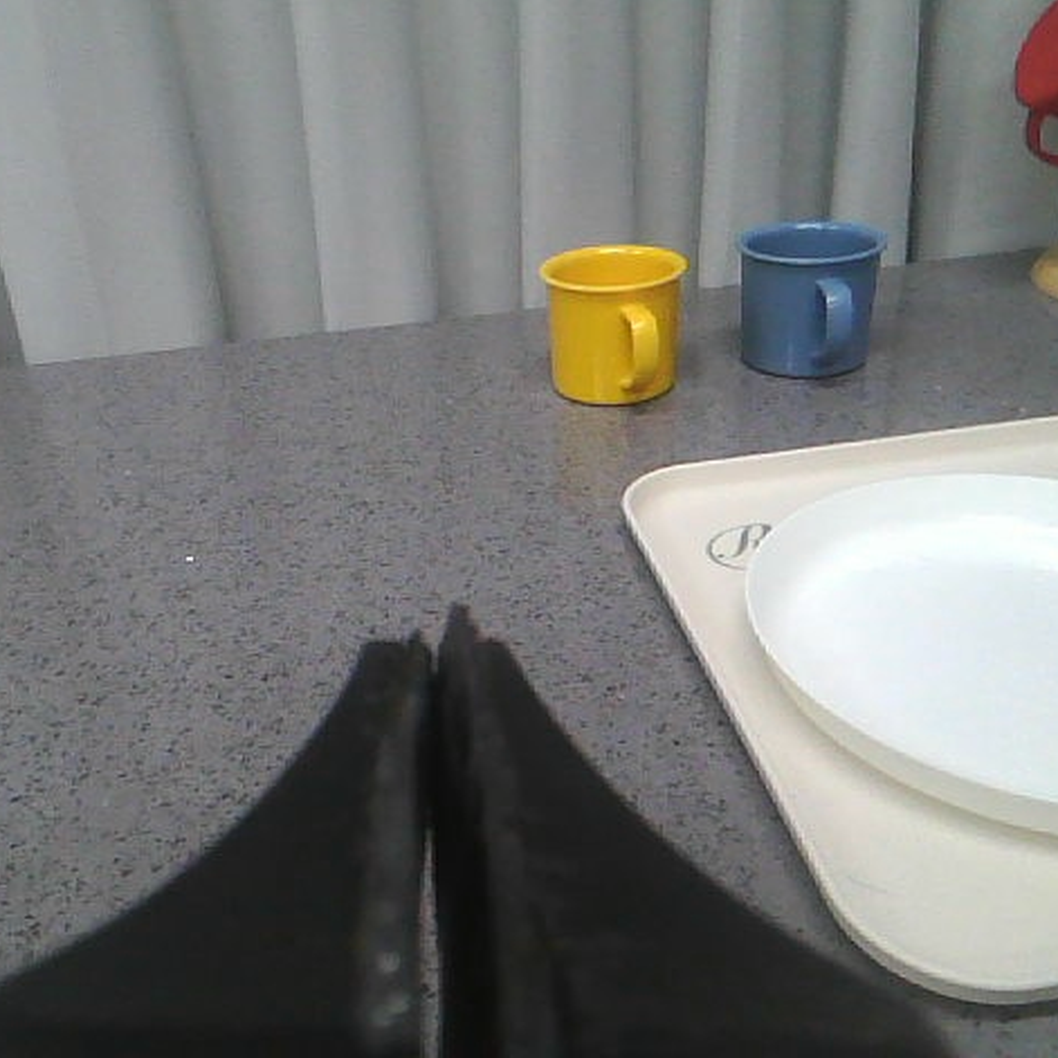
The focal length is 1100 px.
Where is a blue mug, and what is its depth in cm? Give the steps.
Position in the image: (809, 272)
Edges: (742, 298), (872, 298)
Size in pixels = 872 − 742 = 130 px
Actual size ≈ 6.6 cm
Depth = focal length × actual size ÷ size in pixels = 1100 × 6.6 ÷ 130 = 55.8 cm
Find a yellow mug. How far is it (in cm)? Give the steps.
Position in the image: (614, 295)
Edges: (551, 324), (679, 324)
Size in pixels = 679 − 551 = 128 px
Actual size ≈ 6.6 cm
Depth = focal length × actual size ÷ size in pixels = 1100 × 6.6 ÷ 128 = 56.7 cm
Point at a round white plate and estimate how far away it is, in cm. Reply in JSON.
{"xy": [960, 621], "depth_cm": 38.6}
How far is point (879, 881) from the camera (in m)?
0.291
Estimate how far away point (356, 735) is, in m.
0.094
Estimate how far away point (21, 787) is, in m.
0.355
